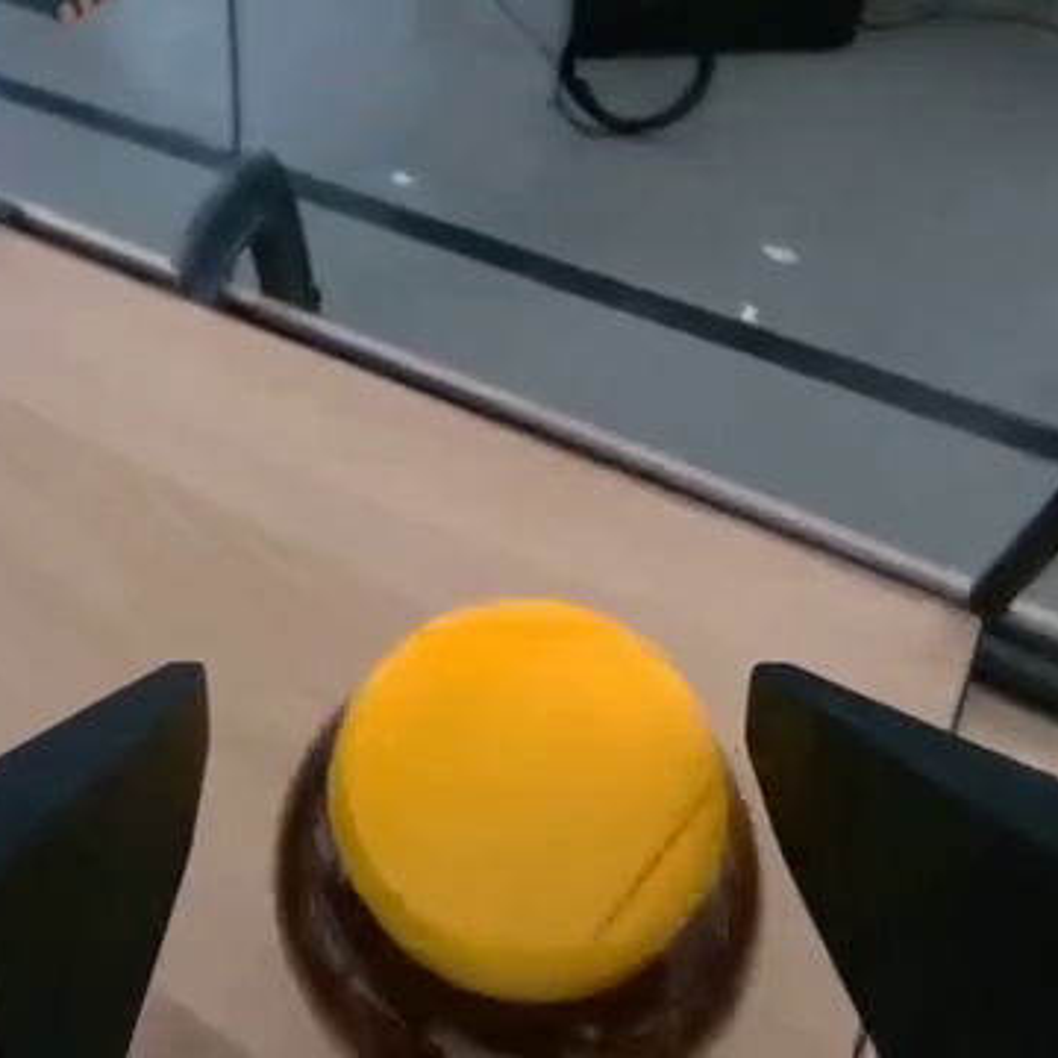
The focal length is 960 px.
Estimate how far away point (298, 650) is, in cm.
28.1
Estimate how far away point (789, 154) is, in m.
1.876
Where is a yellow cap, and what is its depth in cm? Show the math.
Location: (527, 780)
Endpoints: (403, 645), (656, 954)
Apparent size = √((656 - 403)² + (954 - 645)²) = 399 px
Actual size ≈ 4.7 cm
Depth = focal length · actual size / apparent size = 960 · 4.7 / 399 = 11.3 cm
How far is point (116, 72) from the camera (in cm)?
222.1
